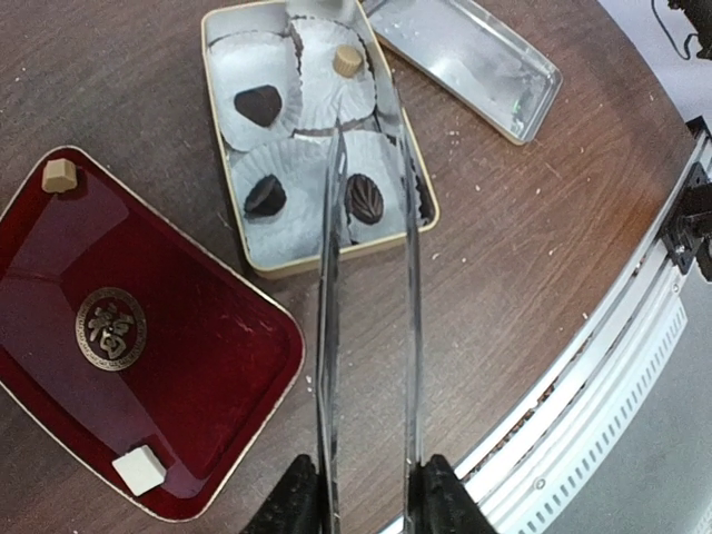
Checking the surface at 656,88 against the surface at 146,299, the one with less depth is the surface at 146,299.
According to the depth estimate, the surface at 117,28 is 22.8 cm from the camera.
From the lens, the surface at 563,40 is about 34.4 cm away.
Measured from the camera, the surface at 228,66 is 24.0 cm away.
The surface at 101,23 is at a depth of 22.4 cm.
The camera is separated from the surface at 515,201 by 29.2 cm.
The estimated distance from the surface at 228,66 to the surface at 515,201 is 25.4 cm.
